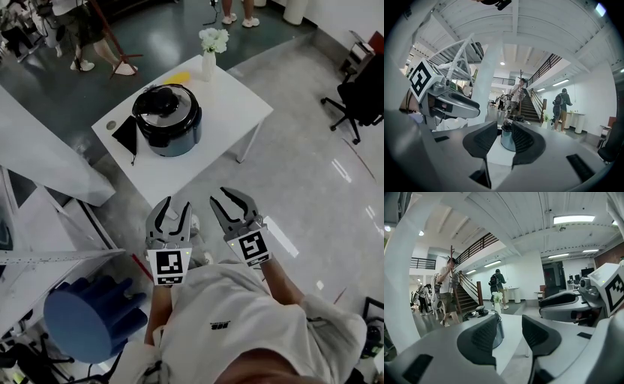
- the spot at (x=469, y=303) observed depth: 3.04 m
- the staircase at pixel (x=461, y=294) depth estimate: 3.28 m
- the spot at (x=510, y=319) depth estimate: 0.78 m
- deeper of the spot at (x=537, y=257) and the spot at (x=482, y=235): The spot at (x=482, y=235)
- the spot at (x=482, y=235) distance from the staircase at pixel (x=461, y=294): 5.08 m
